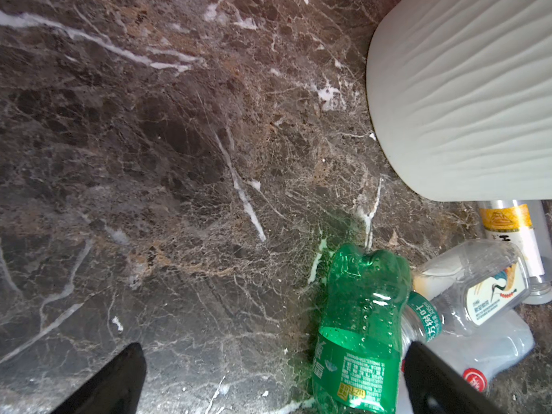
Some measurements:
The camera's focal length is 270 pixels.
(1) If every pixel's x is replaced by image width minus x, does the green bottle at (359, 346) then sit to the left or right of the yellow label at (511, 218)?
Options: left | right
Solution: right
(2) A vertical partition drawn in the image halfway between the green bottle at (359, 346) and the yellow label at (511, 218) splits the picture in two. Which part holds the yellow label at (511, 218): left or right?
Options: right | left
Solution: right
